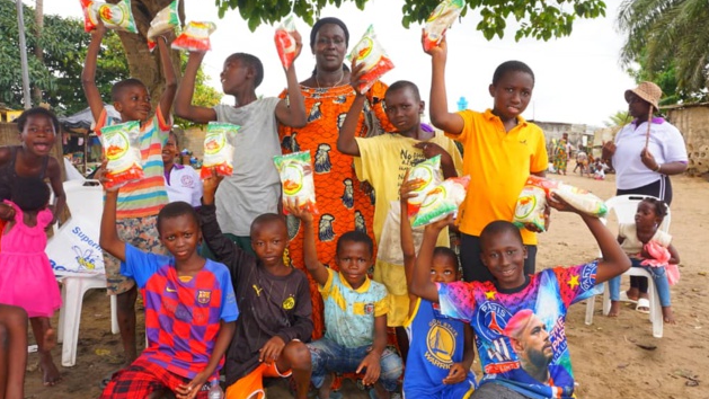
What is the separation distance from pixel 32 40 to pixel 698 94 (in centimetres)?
2419

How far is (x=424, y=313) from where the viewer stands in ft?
8.10

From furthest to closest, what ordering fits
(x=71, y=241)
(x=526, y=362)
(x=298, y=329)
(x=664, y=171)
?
(x=664, y=171) > (x=71, y=241) > (x=298, y=329) > (x=526, y=362)

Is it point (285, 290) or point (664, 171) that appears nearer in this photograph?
point (285, 290)

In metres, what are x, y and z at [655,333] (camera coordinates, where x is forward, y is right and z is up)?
(3.64, 2.18, -0.97)

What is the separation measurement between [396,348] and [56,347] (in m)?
2.26

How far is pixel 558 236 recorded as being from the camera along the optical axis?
7.70 meters

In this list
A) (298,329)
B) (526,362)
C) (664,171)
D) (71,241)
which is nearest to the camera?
(526,362)

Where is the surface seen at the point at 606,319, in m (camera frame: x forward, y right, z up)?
(4.03, 2.03, -0.96)

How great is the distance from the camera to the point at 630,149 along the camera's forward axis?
13.6 ft

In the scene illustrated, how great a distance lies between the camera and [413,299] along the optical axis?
104 inches

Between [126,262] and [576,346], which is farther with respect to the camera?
[576,346]

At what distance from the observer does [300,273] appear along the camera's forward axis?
2.54 meters

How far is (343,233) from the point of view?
8.87 ft

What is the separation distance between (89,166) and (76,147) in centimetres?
228

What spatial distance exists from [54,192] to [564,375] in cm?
318

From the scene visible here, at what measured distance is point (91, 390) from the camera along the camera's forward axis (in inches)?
105

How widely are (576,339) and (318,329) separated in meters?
1.96

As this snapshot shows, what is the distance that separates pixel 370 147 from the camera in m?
2.63

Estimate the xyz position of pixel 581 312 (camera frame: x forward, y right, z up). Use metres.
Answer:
(4.18, 1.89, -0.94)

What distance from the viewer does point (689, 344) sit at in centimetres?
352

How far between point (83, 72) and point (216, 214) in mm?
1037

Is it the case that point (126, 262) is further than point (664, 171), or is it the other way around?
point (664, 171)
